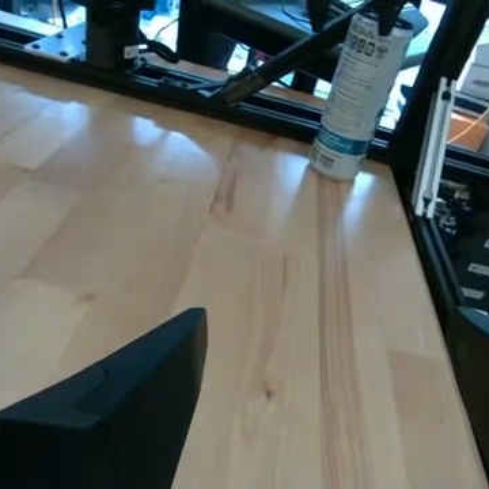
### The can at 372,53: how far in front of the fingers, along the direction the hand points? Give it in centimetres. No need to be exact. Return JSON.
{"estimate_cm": 33}

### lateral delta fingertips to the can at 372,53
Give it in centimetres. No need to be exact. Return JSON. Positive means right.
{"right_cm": 7}

